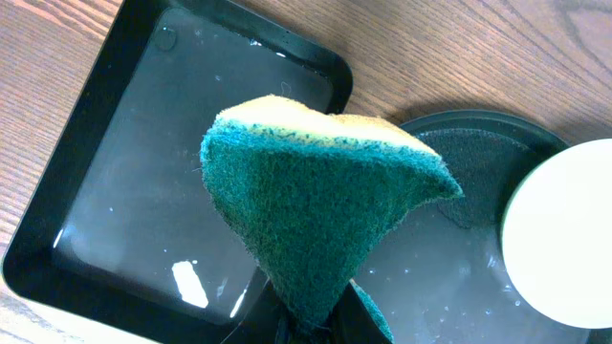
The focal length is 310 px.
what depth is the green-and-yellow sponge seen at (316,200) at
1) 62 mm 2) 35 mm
1
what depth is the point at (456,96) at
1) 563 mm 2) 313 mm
2
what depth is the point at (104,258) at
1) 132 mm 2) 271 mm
2
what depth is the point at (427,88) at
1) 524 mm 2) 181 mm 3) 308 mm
3
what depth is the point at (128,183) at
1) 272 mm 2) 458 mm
1
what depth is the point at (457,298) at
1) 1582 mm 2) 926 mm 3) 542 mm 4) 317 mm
4
